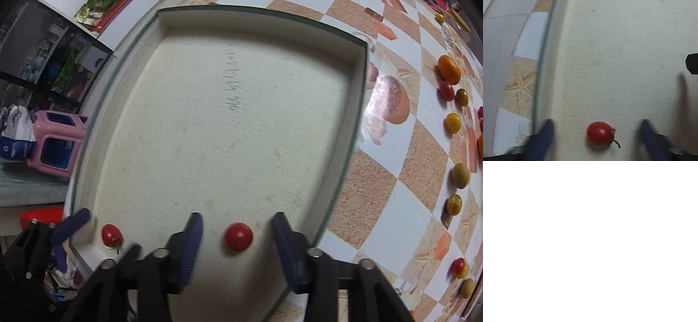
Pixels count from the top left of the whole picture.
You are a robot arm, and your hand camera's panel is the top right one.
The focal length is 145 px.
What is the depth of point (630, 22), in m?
0.15
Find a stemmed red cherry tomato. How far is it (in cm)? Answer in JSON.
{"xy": [599, 133], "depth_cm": 11.2}
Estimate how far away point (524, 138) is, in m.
0.14
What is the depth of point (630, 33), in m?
0.14
